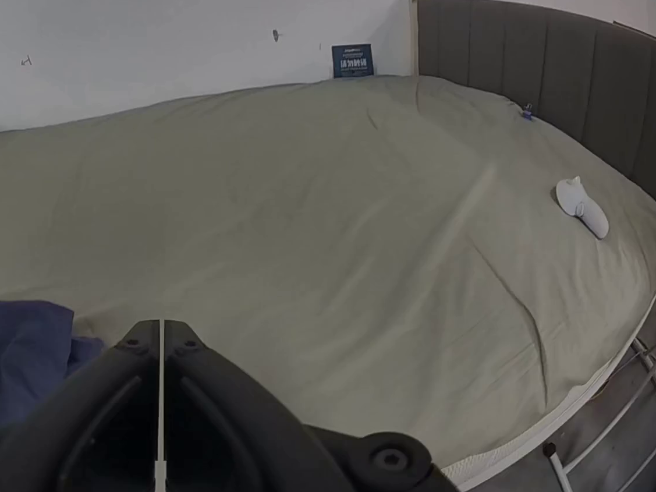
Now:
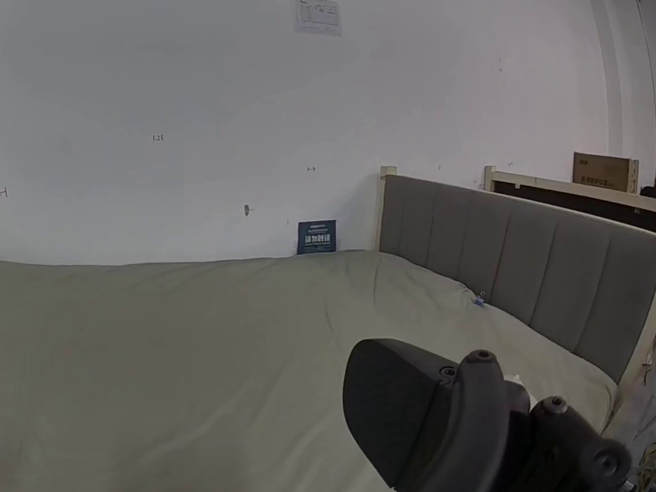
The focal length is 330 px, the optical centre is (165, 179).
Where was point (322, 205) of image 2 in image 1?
[353, 29]
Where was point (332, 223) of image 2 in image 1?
[366, 48]
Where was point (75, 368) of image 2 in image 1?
[111, 182]
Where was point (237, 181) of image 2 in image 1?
[260, 6]
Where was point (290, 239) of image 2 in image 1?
[324, 64]
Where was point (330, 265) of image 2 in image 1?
[368, 83]
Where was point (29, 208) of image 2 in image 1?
[54, 69]
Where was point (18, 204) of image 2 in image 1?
[43, 68]
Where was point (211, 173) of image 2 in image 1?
[233, 1]
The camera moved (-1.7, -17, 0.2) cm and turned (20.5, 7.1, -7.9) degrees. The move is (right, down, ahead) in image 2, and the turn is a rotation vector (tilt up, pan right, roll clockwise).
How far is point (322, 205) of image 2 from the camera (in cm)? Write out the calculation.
Match in image 1: (353, 29)
Lens distortion: too large to triangulate
Estimated depth ≈ 125.3 cm
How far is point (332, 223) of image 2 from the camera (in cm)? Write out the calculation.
Match in image 1: (366, 48)
Lens distortion: too large to triangulate
Estimated depth ≈ 126.0 cm
